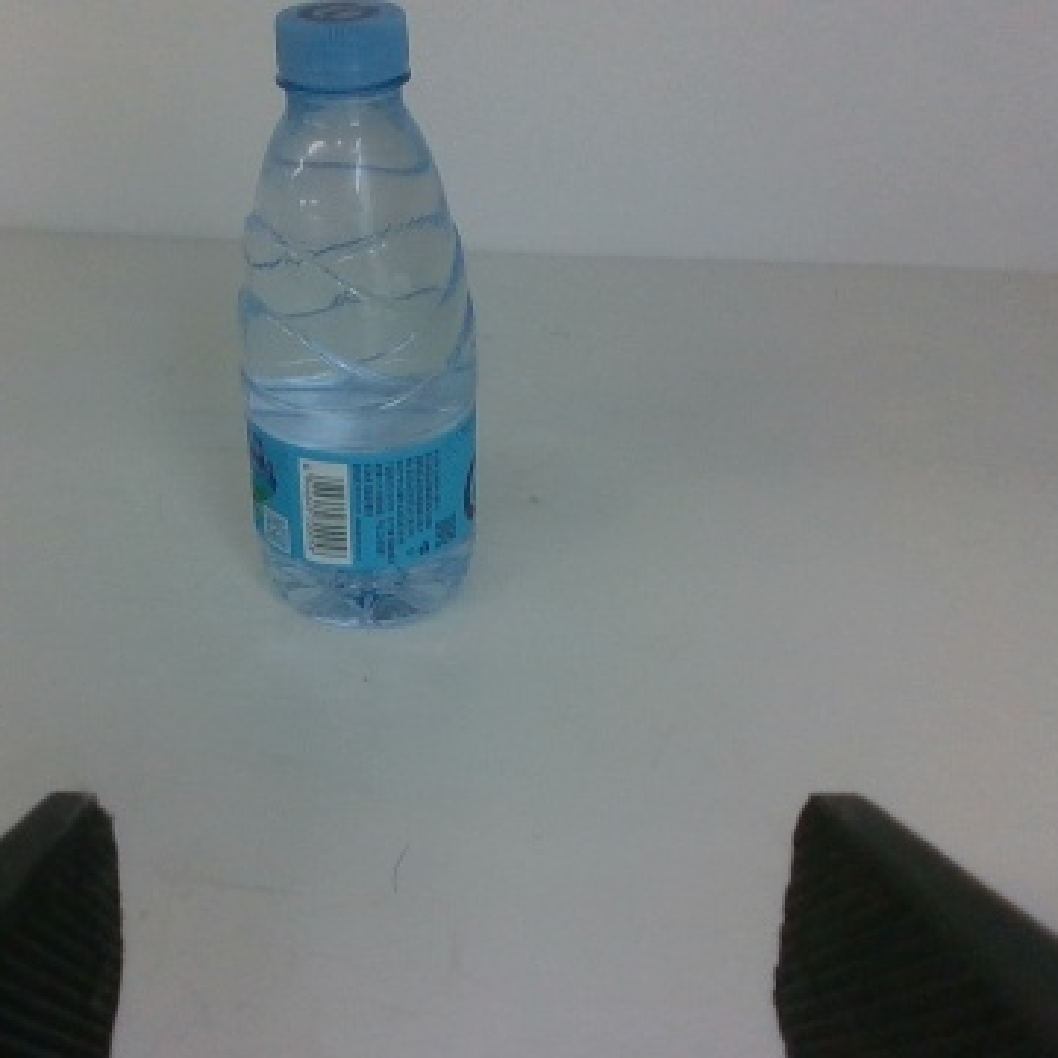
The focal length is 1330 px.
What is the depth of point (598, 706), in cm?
36.8
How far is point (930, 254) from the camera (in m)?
0.61
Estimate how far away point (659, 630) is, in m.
0.40
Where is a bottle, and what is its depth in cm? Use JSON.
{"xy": [357, 292], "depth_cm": 33.2}
